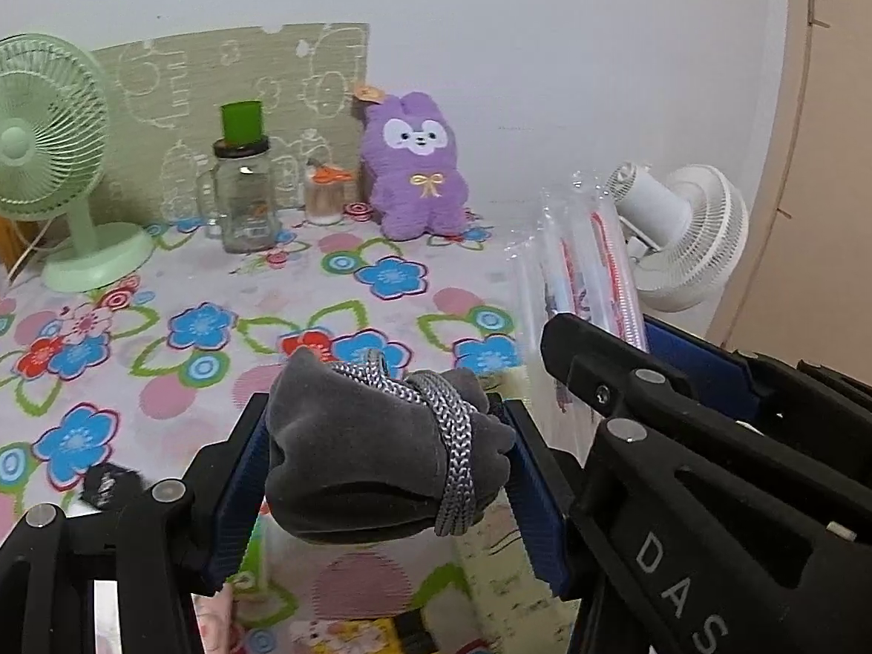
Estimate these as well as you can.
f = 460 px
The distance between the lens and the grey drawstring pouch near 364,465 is 8.1 cm.
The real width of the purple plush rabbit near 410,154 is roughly 12.0 cm.
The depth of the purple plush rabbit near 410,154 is 59.1 cm.
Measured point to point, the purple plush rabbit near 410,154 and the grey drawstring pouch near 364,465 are 55.2 cm apart.
